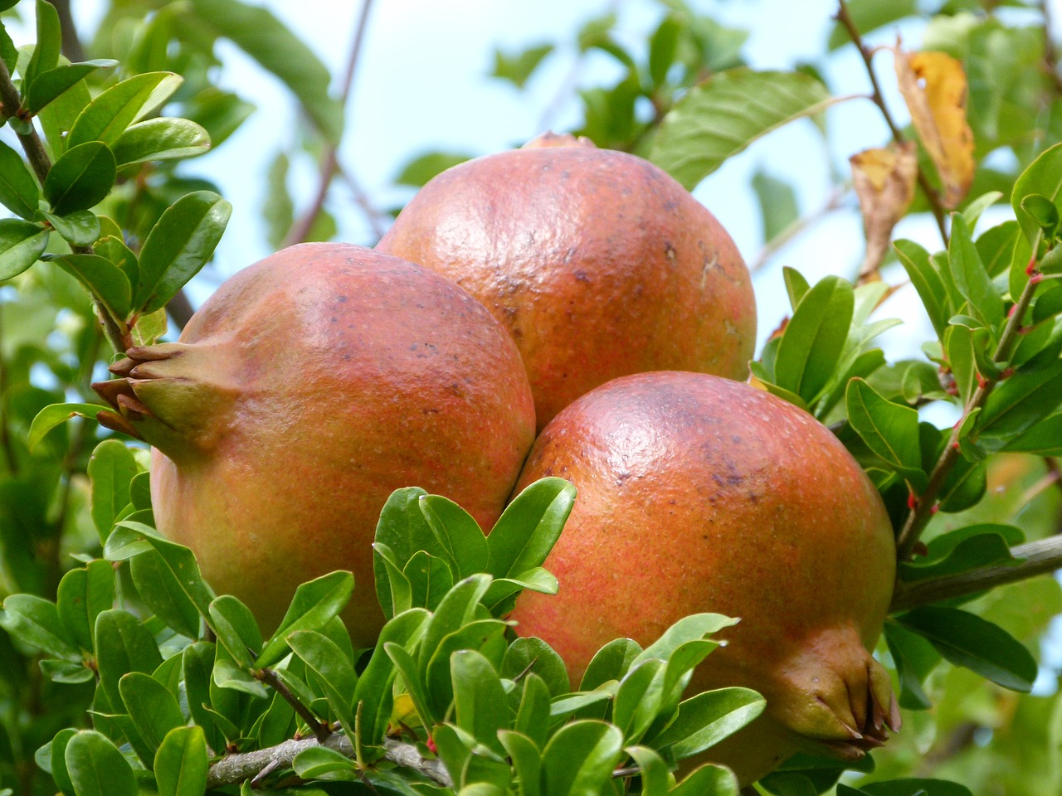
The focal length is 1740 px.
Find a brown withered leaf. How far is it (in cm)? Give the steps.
Pixel: (940, 117)
Opposite edges: (921, 53), (962, 200)
Span in the image = √((962 - 921)² + (200 - 53)²) = 153 px
Physical span ≈ 4.2 cm
Depth = focal length · physical span / span in the image = 1740 · 4.2 / 153 = 47.8 cm
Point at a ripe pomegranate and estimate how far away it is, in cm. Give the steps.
Pixel: (322, 418)
Opposite edges: (153, 482), (513, 345)
Span in the image = √((513 - 153)² + (482 - 345)²) = 385 px
Physical span ≈ 7.4 cm
Depth = focal length · physical span / span in the image = 1740 · 7.4 / 385 = 33.4 cm
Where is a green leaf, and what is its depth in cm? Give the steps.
Pixel: (731, 118)
Opposite edges: (650, 158), (814, 78)
Span in the image = √((814 - 650)² + (158 - 78)²) = 182 px
Physical span ≈ 5.3 cm
Depth = focal length · physical span / span in the image = 1740 · 5.3 / 182 = 50.7 cm
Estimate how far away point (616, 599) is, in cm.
32.7
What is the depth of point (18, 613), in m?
0.36
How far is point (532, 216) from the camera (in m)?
0.37
